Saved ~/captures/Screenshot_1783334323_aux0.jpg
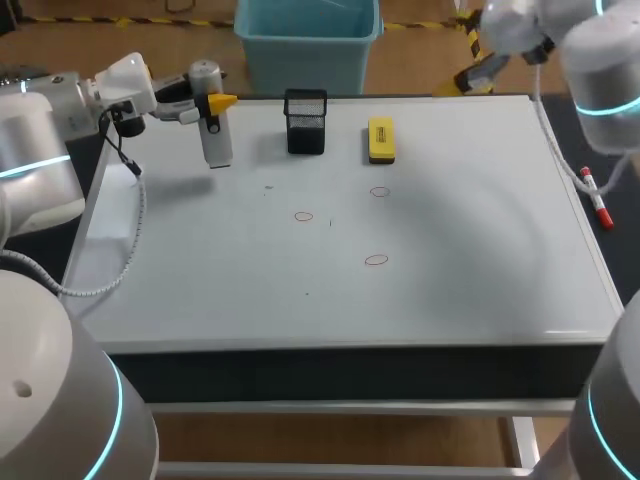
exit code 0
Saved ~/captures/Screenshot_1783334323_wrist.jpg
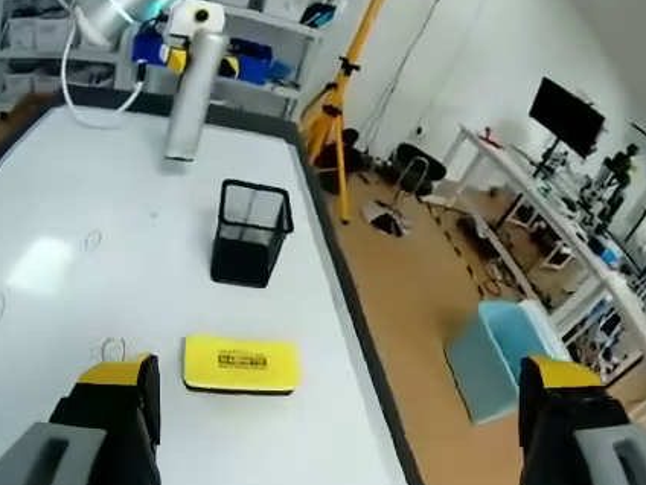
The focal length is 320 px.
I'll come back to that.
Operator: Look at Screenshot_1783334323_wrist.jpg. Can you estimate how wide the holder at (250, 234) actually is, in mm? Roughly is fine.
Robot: 71
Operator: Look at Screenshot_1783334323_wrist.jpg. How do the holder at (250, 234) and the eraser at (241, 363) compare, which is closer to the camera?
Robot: eraser
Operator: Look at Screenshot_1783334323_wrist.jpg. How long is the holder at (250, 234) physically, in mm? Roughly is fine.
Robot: 119
